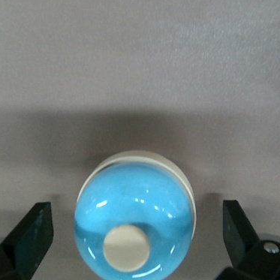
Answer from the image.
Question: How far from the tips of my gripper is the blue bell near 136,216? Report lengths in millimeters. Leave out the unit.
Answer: 37

